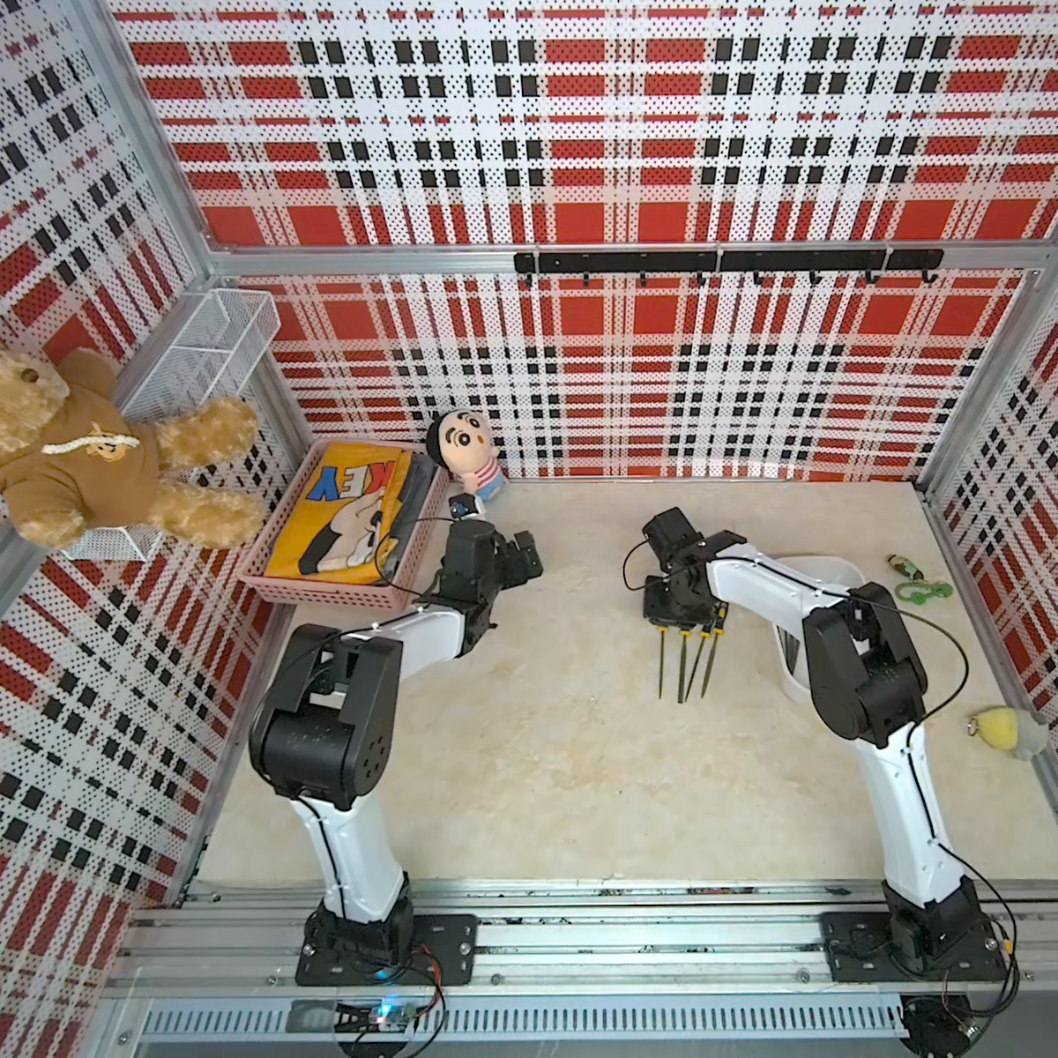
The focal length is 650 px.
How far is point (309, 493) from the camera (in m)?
1.11
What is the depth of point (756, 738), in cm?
91.6
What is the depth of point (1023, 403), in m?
1.02
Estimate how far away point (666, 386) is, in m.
1.14
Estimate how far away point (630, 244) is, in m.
0.93
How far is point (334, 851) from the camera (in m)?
0.56
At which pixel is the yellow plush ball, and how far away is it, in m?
(998, 725), 0.877 m
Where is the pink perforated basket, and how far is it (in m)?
(346, 593), 1.021 m
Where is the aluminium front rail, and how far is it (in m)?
(658, 929), 0.775 m
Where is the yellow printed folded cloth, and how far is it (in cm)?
(342, 523), 108.7 cm
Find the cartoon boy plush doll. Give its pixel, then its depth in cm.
(460, 438), 110.6 cm
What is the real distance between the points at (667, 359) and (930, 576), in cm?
57.8
